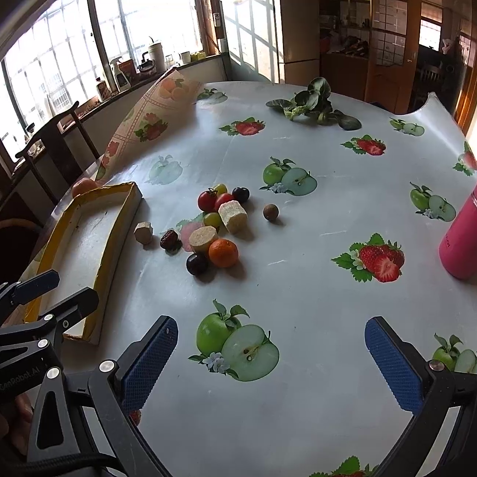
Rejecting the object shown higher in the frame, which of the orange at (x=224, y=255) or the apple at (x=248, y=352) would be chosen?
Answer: The apple
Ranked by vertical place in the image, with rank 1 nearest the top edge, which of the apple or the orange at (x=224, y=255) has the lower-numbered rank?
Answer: The orange
